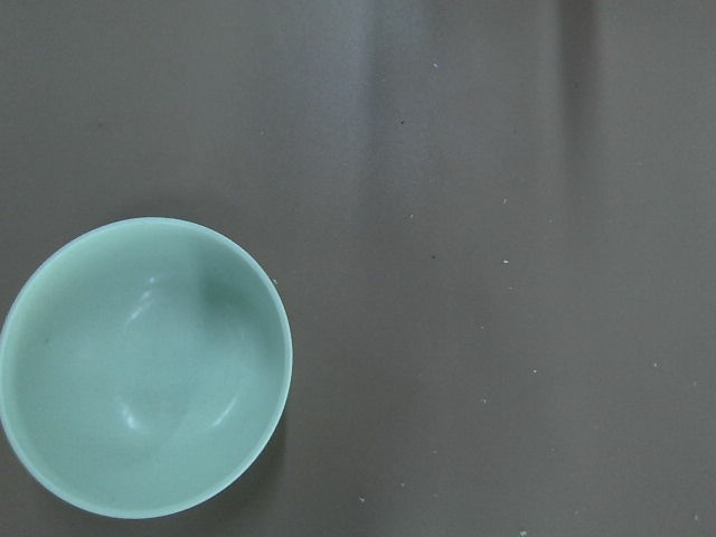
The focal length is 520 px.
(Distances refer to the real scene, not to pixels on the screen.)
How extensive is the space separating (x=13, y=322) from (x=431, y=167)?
23.2 cm

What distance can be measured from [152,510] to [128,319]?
103 mm

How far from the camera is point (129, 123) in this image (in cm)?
31.2

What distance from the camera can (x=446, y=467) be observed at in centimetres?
28.3

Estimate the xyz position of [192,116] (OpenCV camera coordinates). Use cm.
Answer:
(-10.1, -9.1, 31.3)

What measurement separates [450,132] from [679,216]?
0.147 metres

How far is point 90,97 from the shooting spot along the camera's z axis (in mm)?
314

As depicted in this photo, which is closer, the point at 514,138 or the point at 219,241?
the point at 219,241

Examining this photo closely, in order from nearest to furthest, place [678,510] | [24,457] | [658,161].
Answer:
[24,457] → [678,510] → [658,161]

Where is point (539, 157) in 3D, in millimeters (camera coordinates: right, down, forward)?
(110, -67, 315)

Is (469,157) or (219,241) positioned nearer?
(219,241)

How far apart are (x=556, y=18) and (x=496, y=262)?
0.165m

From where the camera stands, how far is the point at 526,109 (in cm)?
31.9

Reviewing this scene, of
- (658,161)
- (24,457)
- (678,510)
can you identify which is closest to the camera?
(24,457)

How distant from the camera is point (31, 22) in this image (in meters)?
0.321

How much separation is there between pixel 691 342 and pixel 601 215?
0.089 metres

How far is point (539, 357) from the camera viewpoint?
29.4 centimetres

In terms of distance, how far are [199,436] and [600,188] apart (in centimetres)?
27.0

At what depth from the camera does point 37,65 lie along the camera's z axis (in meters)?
0.316

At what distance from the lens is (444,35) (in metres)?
0.327

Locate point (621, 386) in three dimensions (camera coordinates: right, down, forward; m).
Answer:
(0.148, 0.068, 0.293)

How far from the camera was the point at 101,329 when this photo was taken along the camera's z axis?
27.5cm
